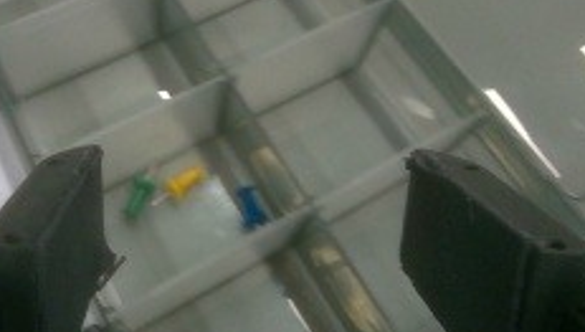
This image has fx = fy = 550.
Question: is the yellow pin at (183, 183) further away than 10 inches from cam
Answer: No.

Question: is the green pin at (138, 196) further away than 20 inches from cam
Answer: No.

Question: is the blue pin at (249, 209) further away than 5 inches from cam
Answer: Yes.

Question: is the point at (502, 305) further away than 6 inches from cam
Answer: No.

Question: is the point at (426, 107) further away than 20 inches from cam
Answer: No.

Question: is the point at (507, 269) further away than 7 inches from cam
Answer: No.

